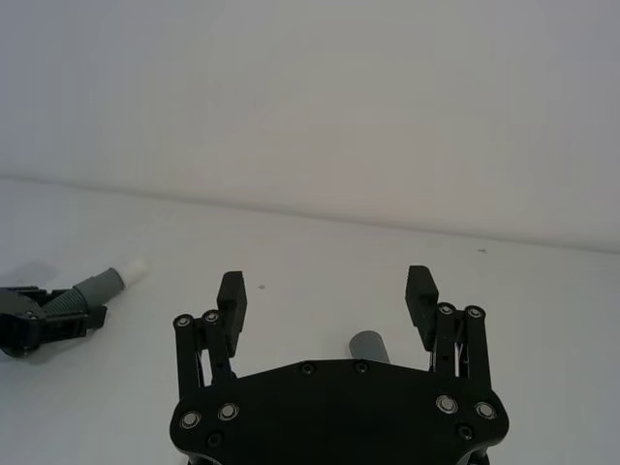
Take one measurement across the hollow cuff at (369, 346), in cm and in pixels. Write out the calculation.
True span ≈ 2.9 cm
Endpoints: (349, 346), (385, 346)
Apparent span = 385 - 349 = 36 px
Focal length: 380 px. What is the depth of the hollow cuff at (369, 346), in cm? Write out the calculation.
Depth = focal length · true span / apparent span = 380 · 2.9 / 36 = 30.6 cm
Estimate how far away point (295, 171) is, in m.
0.476
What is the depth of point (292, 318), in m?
0.346
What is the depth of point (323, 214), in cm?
50.1
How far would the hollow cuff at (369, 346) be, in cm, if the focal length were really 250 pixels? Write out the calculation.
Depth = focal length · true span / apparent span = 250 · 2.9 / 36 = 20.1 cm
